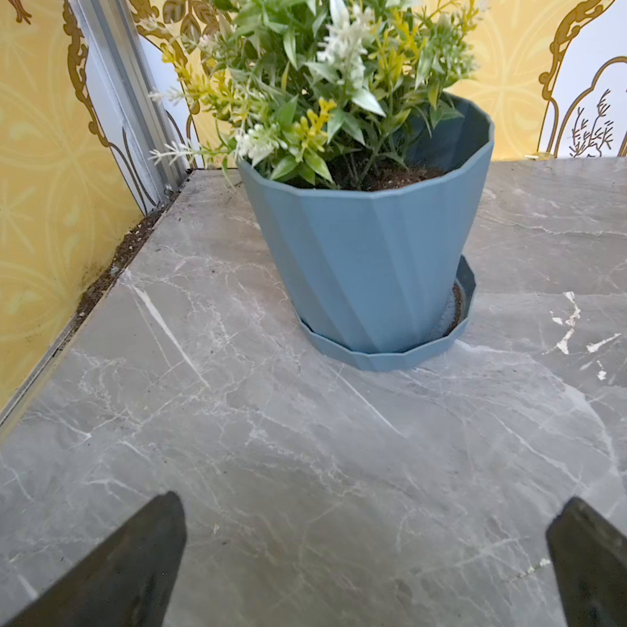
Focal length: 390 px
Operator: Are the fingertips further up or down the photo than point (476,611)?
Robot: Up
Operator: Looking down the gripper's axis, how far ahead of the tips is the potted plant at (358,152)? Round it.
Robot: 14 centimetres
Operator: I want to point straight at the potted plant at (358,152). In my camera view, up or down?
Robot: Up
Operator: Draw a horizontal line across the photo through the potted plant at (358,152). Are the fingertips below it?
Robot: Yes
